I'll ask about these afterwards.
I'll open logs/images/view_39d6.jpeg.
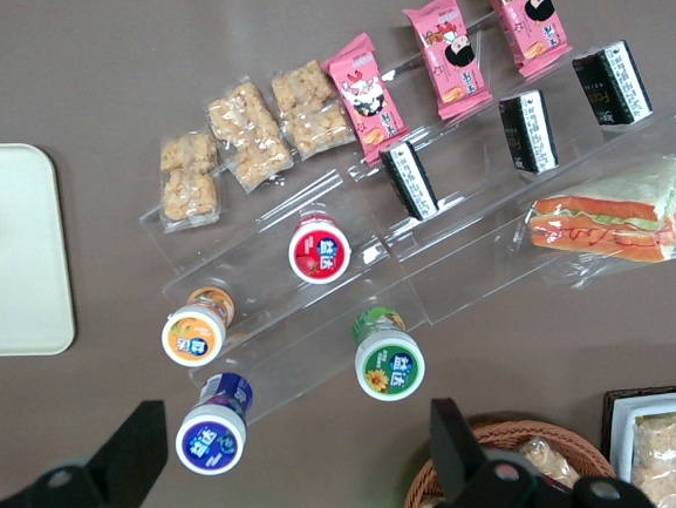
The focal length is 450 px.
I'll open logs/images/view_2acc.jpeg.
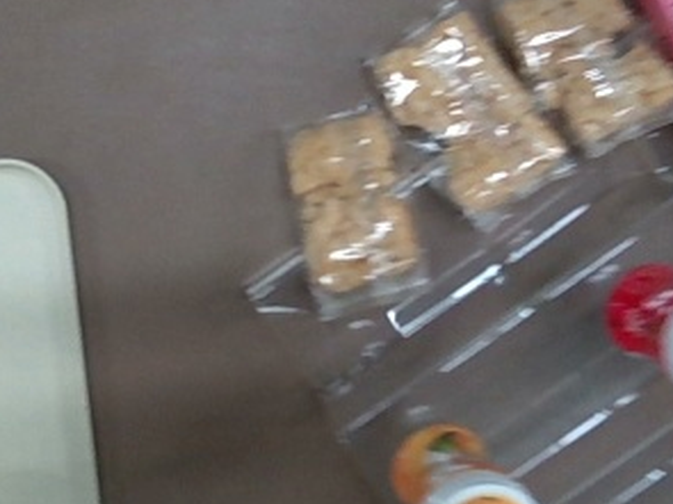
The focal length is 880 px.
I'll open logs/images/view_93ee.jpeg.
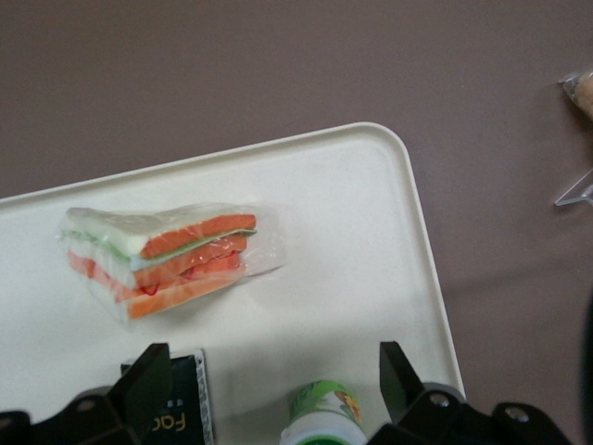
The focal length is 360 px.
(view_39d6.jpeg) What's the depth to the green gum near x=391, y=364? Roughly 35.7 cm
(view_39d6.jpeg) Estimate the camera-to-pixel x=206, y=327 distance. Roughly 40.9 cm
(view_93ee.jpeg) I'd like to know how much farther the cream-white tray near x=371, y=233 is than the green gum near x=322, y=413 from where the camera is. Roughly 7.6 cm
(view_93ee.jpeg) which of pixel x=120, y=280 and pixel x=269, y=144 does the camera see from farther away Pixel x=269, y=144
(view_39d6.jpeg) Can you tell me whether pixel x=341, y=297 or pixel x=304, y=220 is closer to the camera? Pixel x=304, y=220
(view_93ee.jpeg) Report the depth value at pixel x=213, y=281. Roughly 23.4 cm
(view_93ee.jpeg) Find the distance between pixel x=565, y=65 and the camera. Roughly 28.0 cm
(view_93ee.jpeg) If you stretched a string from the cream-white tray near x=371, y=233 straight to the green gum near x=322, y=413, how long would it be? Roughly 13.0 cm
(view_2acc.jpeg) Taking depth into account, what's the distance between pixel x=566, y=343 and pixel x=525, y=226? Roughly 8.0 cm
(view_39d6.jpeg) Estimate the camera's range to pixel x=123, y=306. Roughly 57.4 cm
